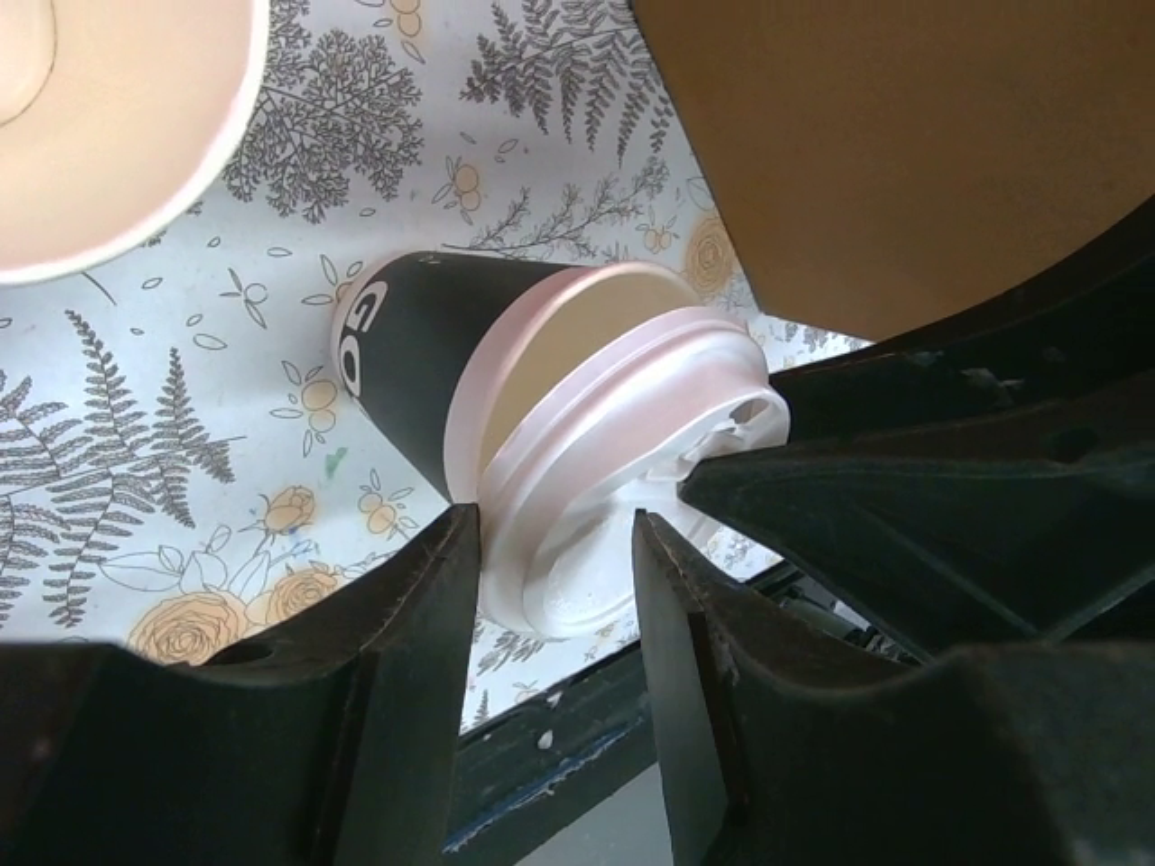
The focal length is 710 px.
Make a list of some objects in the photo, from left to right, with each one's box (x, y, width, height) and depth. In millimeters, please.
- white bowl: [0, 0, 269, 285]; 127 mm
- black paper cup: [332, 253, 366, 249]; 189 mm
- brown cardboard box: [635, 0, 520, 339]; 264 mm

